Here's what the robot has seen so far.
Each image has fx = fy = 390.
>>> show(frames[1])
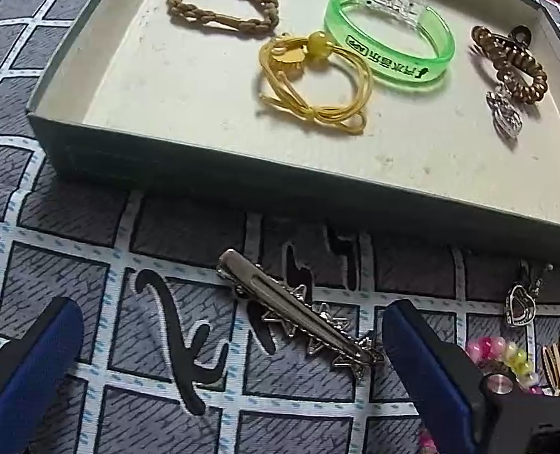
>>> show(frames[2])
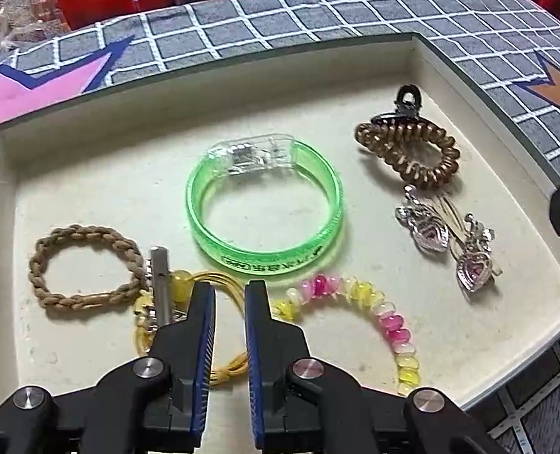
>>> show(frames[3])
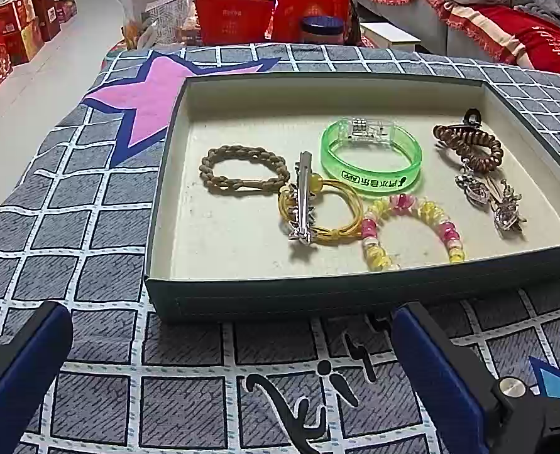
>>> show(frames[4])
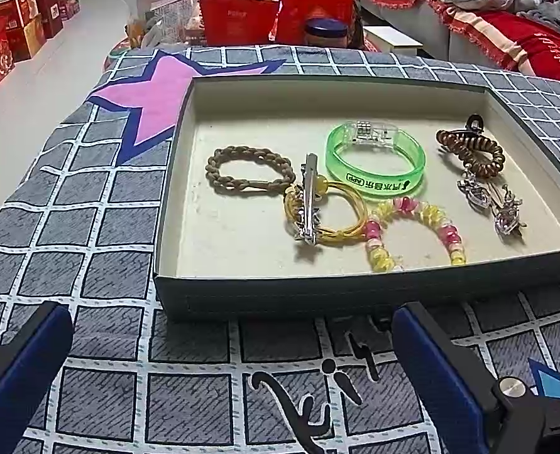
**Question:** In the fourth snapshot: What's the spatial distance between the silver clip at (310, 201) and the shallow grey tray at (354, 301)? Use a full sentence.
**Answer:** Taking depth into account, the silver clip at (310, 201) and the shallow grey tray at (354, 301) are 7.0 cm apart.

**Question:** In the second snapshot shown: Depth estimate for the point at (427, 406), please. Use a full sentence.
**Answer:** The point at (427, 406) is at a depth of 7.1 cm.

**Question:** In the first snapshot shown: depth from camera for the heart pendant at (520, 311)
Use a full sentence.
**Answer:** From the lens, the heart pendant at (520, 311) is about 14.4 cm away.

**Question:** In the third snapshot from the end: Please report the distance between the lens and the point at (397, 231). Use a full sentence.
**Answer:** Relative to the camera, the point at (397, 231) sits at a depth of 18.8 cm.

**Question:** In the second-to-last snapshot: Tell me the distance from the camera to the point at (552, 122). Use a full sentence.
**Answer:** Seen from the camera, the point at (552, 122) lies at a depth of 35.7 cm.

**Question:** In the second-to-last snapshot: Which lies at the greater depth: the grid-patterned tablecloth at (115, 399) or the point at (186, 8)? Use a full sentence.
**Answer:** As for the grid-patterned tablecloth at (115, 399) and the point at (186, 8), the farther away is the point at (186, 8).

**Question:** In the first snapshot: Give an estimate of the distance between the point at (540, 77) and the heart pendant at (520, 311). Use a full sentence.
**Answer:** The direct distance between the point at (540, 77) and the heart pendant at (520, 311) works out to 15.2 cm.

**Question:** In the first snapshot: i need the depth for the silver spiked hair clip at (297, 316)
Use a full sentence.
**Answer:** The camera is separated from the silver spiked hair clip at (297, 316) by 12.2 cm.

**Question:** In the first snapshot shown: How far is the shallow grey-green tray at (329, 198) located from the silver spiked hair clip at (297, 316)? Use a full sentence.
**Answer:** As the crow flies, the shallow grey-green tray at (329, 198) to the silver spiked hair clip at (297, 316) is 3.9 cm.

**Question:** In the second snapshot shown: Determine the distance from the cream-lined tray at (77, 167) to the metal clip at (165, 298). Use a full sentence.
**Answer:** The actual distance between the cream-lined tray at (77, 167) and the metal clip at (165, 298) is close to 11.2 cm.

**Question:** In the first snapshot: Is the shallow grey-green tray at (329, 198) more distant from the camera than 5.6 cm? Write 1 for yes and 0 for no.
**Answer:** 1

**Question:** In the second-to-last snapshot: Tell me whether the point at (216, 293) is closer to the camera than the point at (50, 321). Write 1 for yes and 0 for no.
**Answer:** 0

